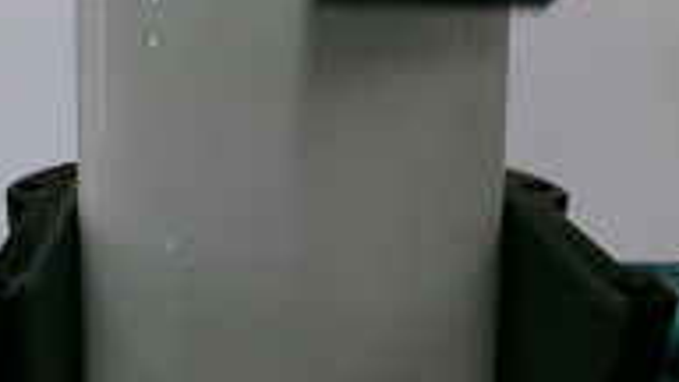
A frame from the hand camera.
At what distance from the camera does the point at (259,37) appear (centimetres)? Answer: Approximately 8.8 centimeters.
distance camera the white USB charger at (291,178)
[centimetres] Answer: Maybe 9.0 centimeters.
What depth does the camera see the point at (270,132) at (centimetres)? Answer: The point at (270,132) sits about 8.9 centimeters away.
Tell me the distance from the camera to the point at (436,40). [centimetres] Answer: It's roughly 9.1 centimeters from the lens.
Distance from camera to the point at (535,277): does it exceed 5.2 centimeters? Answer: yes
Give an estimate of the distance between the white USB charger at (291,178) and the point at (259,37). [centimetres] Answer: Around 1.7 centimeters, point to point.
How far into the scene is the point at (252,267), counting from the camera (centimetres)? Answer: The point at (252,267) sits about 9.0 centimeters away.
